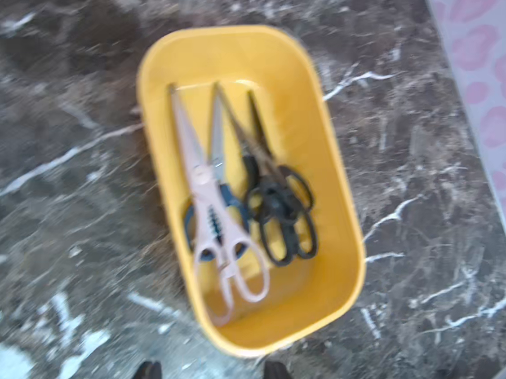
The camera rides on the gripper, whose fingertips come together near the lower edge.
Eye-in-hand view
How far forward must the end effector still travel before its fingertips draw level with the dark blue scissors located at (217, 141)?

The dark blue scissors located at (217, 141): 23.4 cm.

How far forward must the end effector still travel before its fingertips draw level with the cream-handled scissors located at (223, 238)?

The cream-handled scissors located at (223, 238): 17.0 cm.

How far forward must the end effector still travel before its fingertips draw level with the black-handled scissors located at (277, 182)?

The black-handled scissors located at (277, 182): 21.3 cm.

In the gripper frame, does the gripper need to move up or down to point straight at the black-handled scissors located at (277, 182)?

Go down.

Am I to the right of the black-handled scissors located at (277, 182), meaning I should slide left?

nope

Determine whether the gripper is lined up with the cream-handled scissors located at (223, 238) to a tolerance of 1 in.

nope

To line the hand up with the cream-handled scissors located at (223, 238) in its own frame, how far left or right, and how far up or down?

Shift 1.0 cm right and 6.1 cm down.

